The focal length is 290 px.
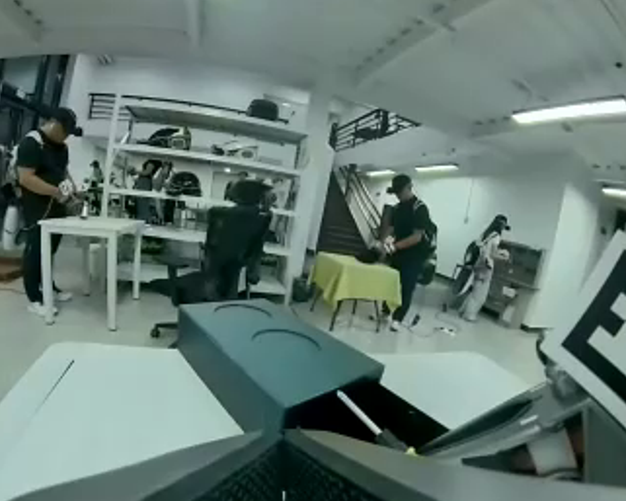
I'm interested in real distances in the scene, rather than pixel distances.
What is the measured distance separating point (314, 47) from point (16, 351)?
4011mm

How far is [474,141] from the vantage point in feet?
14.388

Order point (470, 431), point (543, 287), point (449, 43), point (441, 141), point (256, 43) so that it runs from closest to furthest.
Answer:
point (470, 431)
point (449, 43)
point (256, 43)
point (543, 287)
point (441, 141)

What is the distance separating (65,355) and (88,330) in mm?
2027

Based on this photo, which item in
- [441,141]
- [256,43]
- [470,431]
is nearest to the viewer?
[470,431]

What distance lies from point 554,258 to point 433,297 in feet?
6.933

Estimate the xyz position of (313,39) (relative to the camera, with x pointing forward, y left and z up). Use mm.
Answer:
(2974, -40, 2347)

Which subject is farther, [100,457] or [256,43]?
[256,43]

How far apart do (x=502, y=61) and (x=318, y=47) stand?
1.955 m

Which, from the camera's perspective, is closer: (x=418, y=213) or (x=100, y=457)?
(x=100, y=457)

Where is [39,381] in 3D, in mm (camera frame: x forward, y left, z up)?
(230, 308, -140)

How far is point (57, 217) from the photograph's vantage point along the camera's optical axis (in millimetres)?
1830

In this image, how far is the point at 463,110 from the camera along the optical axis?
12.912ft

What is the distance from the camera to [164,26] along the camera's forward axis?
2.705 m

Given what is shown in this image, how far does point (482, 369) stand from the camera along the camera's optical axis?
0.521 metres

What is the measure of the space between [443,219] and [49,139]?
6.350 meters

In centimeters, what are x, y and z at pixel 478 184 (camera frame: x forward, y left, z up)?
(532.2, -316.4, 131.8)

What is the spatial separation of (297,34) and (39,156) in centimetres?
274.3

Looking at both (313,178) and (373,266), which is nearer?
(373,266)

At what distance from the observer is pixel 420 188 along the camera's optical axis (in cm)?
666.6

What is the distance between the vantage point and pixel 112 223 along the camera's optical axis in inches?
81.89

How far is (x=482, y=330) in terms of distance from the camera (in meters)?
3.817

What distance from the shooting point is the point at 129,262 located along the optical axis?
2.974 m
